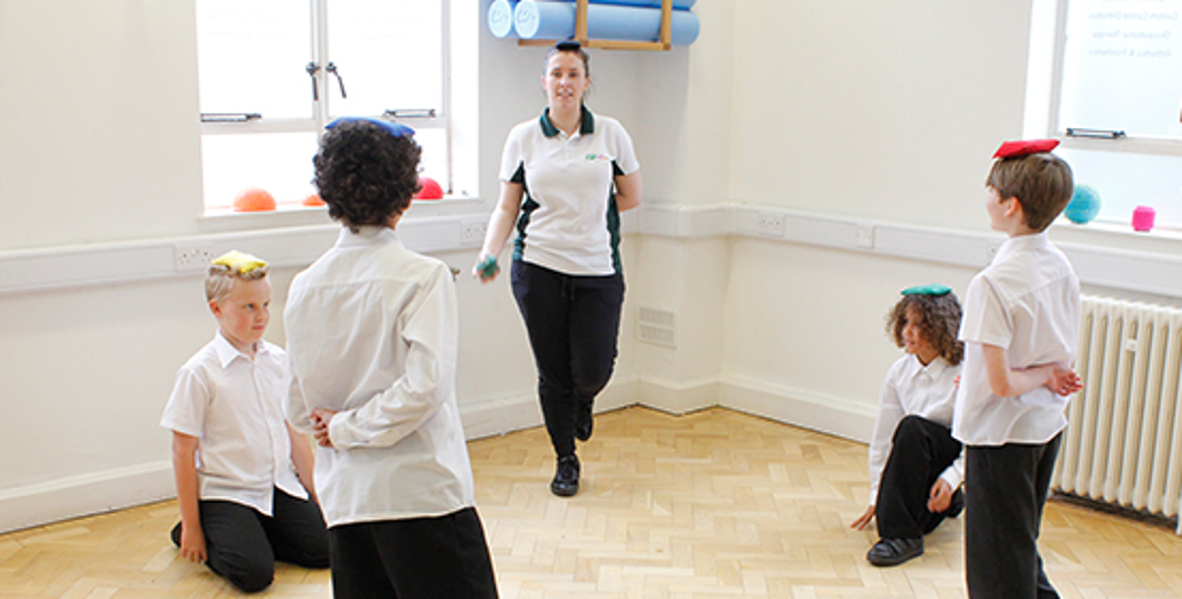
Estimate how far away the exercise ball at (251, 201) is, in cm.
389.3
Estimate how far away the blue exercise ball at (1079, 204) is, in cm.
386.1
